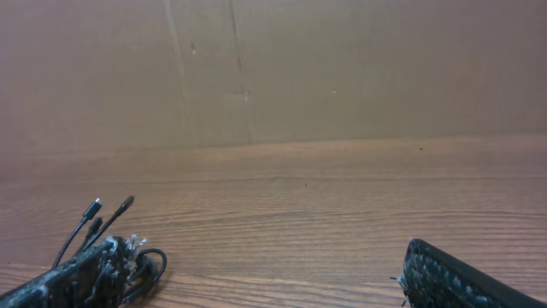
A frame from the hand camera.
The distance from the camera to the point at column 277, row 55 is 571 mm.
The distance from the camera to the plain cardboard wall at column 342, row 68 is 563 mm.
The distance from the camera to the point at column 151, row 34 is 589 mm.
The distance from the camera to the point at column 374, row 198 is 416 mm.
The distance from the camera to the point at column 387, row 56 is 542 mm.
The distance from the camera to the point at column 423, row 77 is 547 mm.
